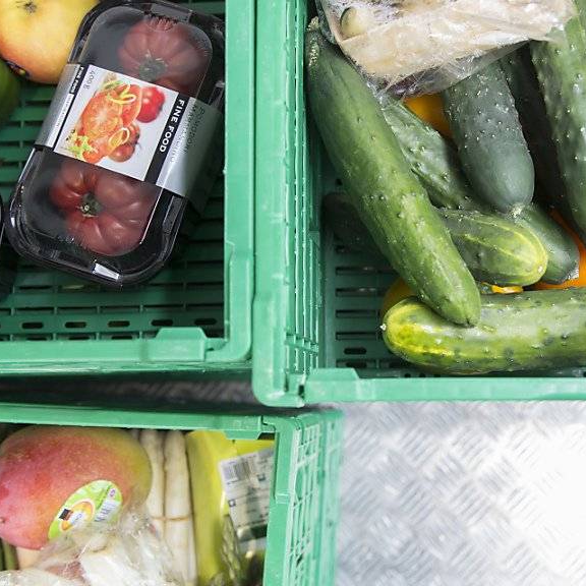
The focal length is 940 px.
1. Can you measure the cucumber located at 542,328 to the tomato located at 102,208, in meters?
It's about 0.251 m.
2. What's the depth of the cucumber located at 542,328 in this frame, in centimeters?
It's 49.5 cm away.
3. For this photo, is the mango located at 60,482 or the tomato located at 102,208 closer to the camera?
The tomato.
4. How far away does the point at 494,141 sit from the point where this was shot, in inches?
The depth is 19.3 in.
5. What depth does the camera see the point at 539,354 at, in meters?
0.502 m.
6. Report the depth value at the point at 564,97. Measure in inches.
I'd estimate 19.1 in.
